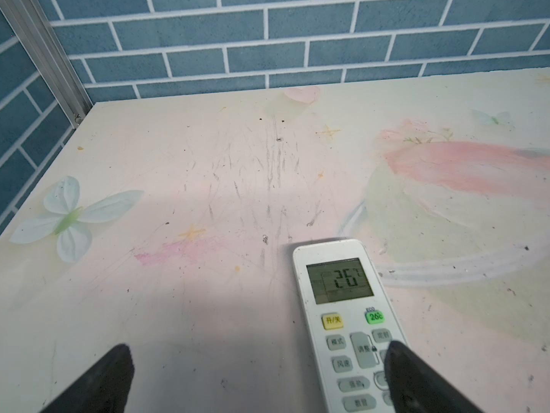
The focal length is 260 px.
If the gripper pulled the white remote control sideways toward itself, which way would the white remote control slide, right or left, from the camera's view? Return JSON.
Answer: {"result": "left"}
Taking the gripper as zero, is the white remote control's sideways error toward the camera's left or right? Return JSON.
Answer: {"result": "right"}
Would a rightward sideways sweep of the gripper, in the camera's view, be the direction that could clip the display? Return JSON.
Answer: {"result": "yes"}
